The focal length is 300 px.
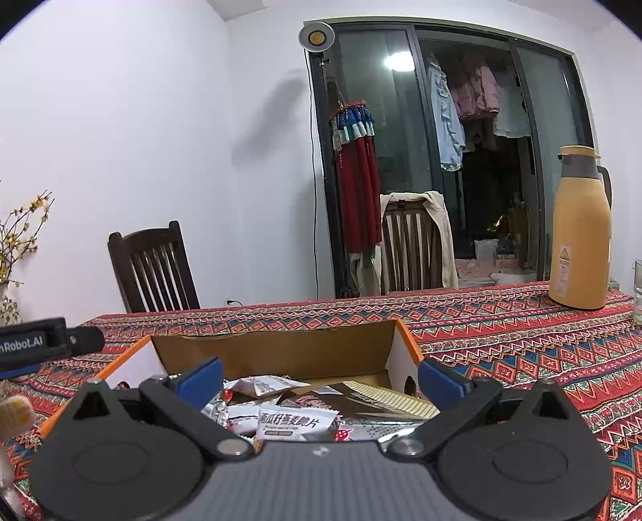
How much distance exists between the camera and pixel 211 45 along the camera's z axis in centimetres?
133.4

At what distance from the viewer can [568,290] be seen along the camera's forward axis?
1.395 ft

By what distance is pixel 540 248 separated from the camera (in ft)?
6.207

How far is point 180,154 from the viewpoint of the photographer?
1.179 metres

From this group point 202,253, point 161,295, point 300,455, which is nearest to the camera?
point 300,455

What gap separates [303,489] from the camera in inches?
1.75

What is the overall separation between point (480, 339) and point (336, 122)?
4.368ft

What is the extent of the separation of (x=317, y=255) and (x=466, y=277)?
191.4 cm

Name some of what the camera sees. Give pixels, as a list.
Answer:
- yellow thermos [581, 232]
- glass [636, 292]

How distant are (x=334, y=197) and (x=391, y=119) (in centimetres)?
78.2

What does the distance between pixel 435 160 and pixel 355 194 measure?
809 millimetres

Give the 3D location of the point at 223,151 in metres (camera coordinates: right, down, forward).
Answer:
(-0.614, -0.862, 1.649)

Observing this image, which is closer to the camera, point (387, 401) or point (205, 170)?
point (387, 401)

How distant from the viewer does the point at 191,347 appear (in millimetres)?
355

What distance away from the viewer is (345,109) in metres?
1.293

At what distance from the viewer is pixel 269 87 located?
1622mm

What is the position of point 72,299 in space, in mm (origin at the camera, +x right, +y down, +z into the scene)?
(-688, 27, 610)

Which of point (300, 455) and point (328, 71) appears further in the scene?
point (328, 71)
